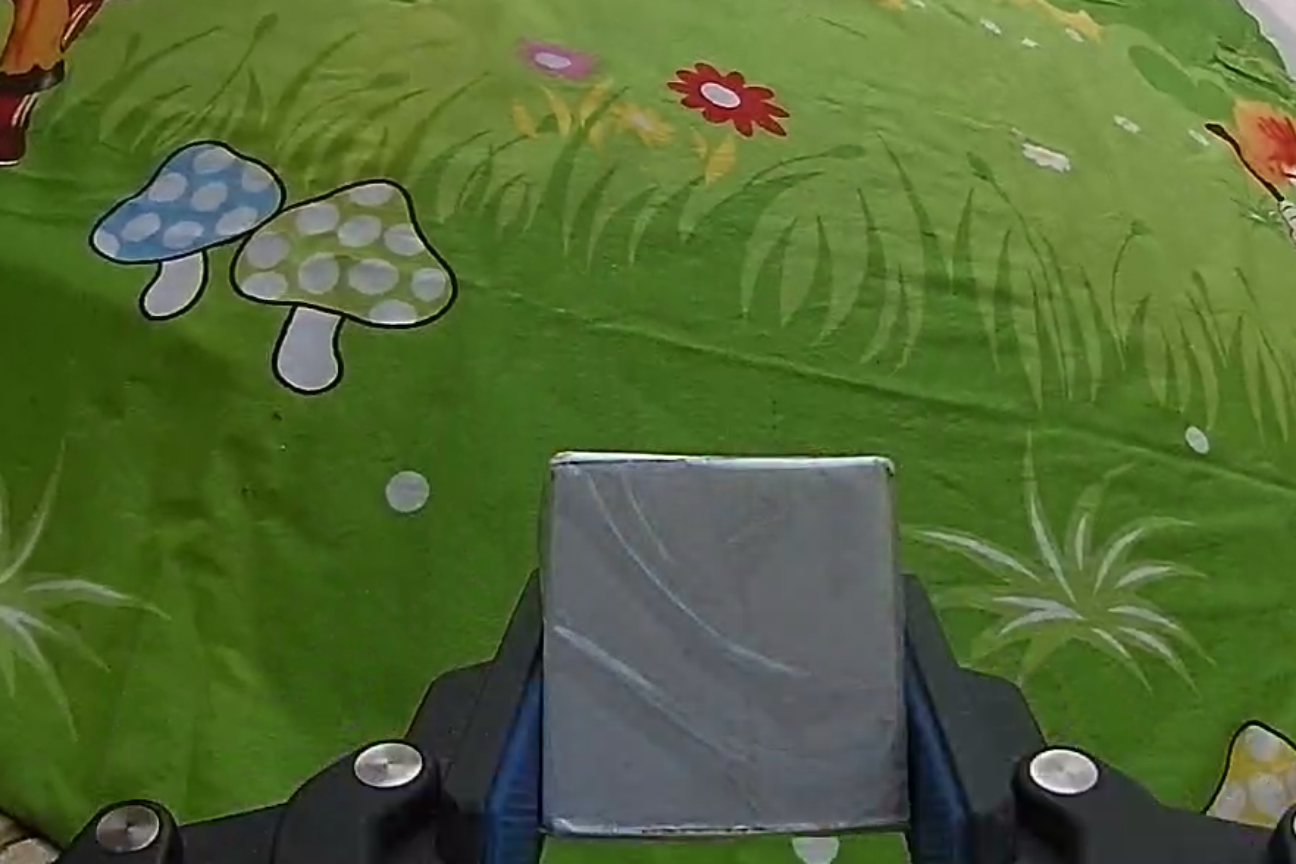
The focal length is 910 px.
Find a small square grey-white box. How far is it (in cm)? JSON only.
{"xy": [723, 598], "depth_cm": 9.5}
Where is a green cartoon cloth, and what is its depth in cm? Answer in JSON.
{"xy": [413, 68], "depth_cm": 26.6}
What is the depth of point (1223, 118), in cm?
41.5
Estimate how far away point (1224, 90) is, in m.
0.437
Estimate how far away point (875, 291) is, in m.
0.260
